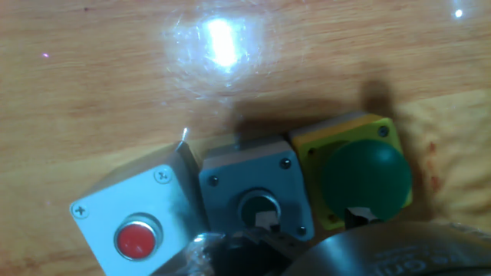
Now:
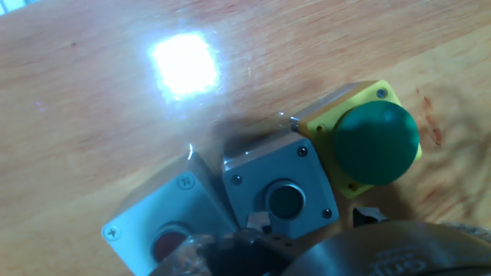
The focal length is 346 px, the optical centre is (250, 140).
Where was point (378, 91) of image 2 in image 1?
[380, 129]
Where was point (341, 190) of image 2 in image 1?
[319, 219]
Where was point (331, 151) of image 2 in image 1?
[317, 177]
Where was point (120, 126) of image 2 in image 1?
[116, 101]
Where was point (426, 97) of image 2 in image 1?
[432, 143]
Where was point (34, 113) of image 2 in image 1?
[35, 69]
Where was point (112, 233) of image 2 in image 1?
[80, 211]
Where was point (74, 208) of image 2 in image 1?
[54, 172]
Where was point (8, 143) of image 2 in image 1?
[2, 93]
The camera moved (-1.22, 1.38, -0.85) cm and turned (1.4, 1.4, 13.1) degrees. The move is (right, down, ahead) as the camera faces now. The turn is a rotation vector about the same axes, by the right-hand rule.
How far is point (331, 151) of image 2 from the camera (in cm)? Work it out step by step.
Match in image 1: (317, 177)
Lens distortion: small
Without the rotation = (317, 177) rotated by (-1.4, -1.4, -13.1) degrees = (316, 170)
Disparity in y = 170 - 151 = 19 px
Pixels from centre = 170 - 140 = 30 px
Depth = (focal length * move down - pixels from centre * move ahead) / disparity = (346 * 1.38 - 30 * (-0.85)) / 19 = (477.48 - (-25.5)) / 19 = 502.98 / 19 = 26.5 cm
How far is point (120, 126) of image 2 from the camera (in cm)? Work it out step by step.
Match in image 1: (116, 101)
Lens distortion: small
Without the rotation = (116, 101) rotated by (-1.4, -1.4, -13.1) degrees = (102, 142)
Disparity in x = 102 - 120 = -18 px
Pixels from centre = 102 - 250 = -148 px
Depth = (focal length * move right - pixels from centre * move ahead) / disparity = (346 * (-1.22) - (-148) * (-0.85)) / (-18) = (-422.12 - 125.8) / (-18) = -547.92 / (-18) = 30.4 cm
